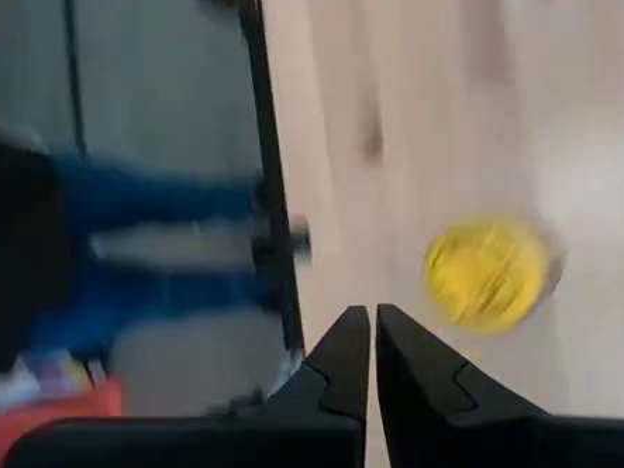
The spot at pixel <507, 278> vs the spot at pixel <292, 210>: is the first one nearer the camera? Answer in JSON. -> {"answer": true}
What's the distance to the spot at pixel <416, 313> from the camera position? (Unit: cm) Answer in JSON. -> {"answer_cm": 31.7}
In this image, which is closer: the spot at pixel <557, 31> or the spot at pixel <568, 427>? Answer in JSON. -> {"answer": "spot at pixel <568, 427>"}
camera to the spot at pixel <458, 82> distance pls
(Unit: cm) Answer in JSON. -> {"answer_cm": 30.2}
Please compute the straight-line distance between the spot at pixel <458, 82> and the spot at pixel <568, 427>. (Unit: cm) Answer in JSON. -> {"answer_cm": 30.2}
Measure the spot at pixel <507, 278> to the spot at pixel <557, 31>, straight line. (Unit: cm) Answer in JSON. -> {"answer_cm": 17.6}
